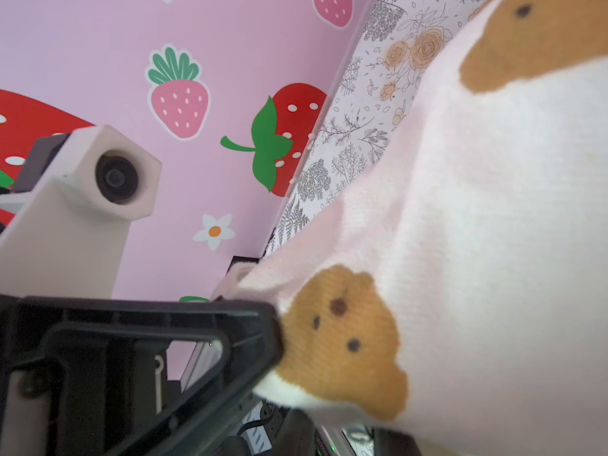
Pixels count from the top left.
If I'm looking through this camera, how far away is the surface at (201, 305)?
Answer:
Roughly 98 millimeters
Q: distance between the surface at (152, 188) and the surface at (221, 205)?
Answer:
Roughly 368 millimeters
Which is the closer of the two, the surface at (361, 23) or the surface at (463, 76)?
Answer:
The surface at (463, 76)
From the camera's point of view, is the surface at (152, 188) or the surface at (221, 205) farther away?
Answer:
The surface at (221, 205)
dist the surface at (195, 108) to the surface at (361, 23)?
Answer:
Roughly 256 millimeters
If I drew a straight line from the surface at (201, 305) to the surface at (463, 76), how long would it be?
Answer:
Roughly 86 millimeters
